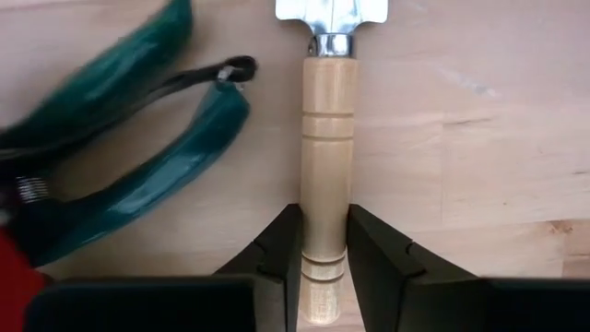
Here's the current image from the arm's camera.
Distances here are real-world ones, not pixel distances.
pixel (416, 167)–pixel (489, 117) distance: 3.1 centimetres
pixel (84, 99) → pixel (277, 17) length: 6.4 centimetres
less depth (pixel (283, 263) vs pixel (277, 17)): pixel (283, 263)
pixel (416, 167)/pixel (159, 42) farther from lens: pixel (416, 167)
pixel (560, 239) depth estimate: 11.8 centimetres
